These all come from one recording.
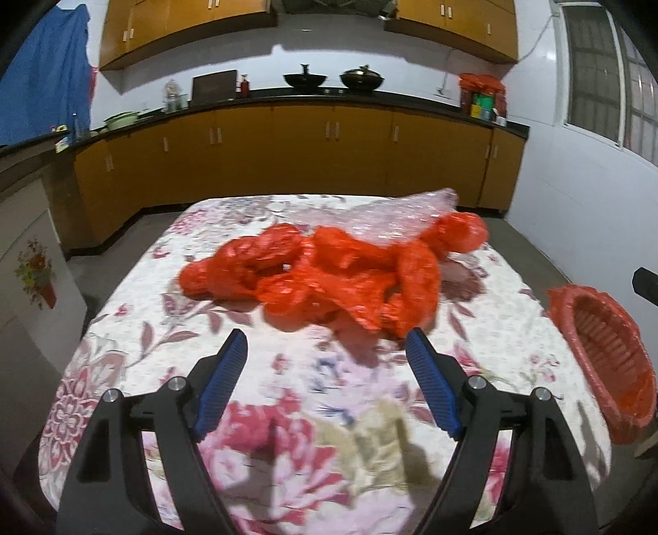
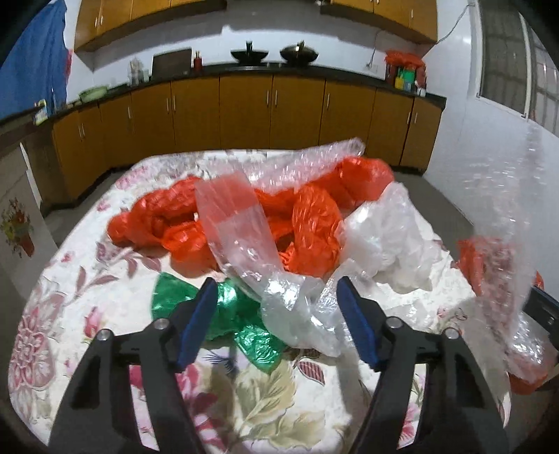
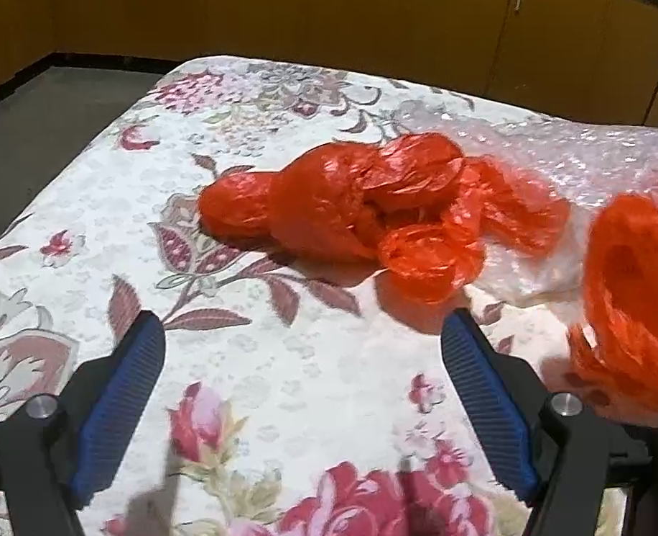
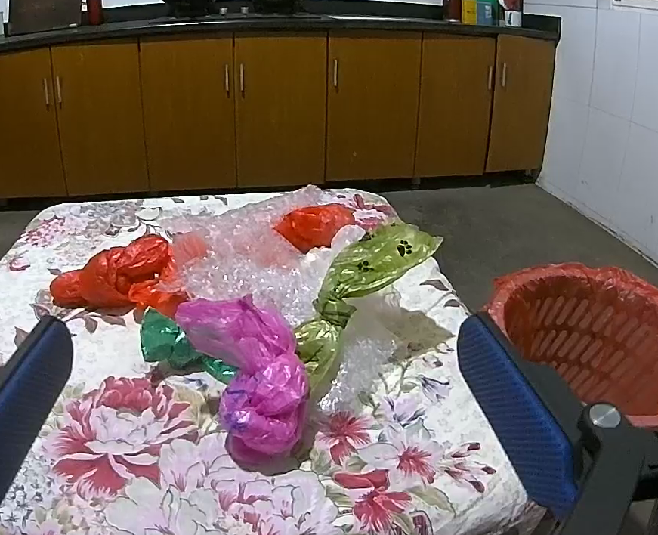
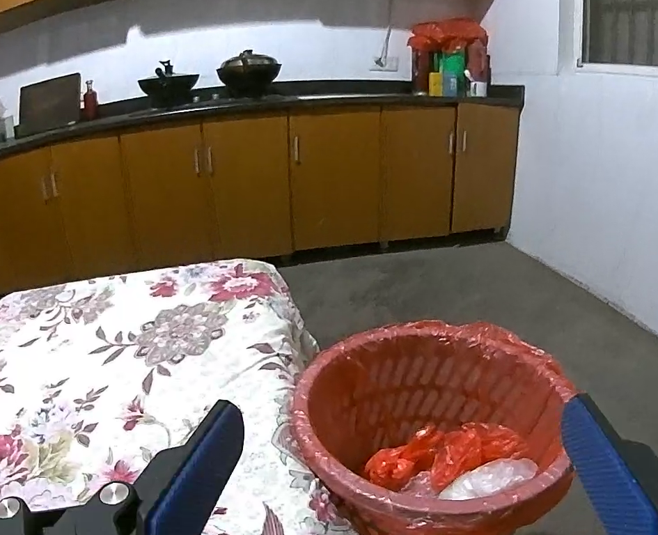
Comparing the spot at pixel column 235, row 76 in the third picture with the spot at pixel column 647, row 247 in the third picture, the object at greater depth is the spot at pixel column 235, row 76 in the third picture.
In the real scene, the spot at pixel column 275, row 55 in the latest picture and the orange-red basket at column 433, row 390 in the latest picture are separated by 212.8cm, point to point.
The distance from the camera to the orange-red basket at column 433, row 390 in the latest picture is 51.9cm.
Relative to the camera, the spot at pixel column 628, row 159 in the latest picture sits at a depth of 130.8cm.
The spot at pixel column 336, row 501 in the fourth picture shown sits 28.2cm from the camera.
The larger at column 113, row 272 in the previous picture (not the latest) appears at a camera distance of 43.1cm.
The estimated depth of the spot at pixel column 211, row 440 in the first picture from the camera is 12.6cm.
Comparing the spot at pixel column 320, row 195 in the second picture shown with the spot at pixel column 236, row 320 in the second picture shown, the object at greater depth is the spot at pixel column 320, row 195 in the second picture shown.
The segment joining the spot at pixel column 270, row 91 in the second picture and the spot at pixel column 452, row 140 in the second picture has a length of 156.7cm.
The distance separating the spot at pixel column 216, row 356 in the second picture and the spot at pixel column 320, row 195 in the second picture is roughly 15.1cm.
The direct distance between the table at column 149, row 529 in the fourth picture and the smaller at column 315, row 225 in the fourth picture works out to 31.7cm.
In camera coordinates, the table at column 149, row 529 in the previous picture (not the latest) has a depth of 24.6cm.
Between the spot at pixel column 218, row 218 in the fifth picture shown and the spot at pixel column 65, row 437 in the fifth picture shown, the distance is 158.4cm.
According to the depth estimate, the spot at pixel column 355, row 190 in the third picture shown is 20.6cm from the camera.
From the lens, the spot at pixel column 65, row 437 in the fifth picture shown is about 34.4cm away.
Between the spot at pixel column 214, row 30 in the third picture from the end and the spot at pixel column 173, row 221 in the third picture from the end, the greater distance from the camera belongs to the spot at pixel column 214, row 30 in the third picture from the end.
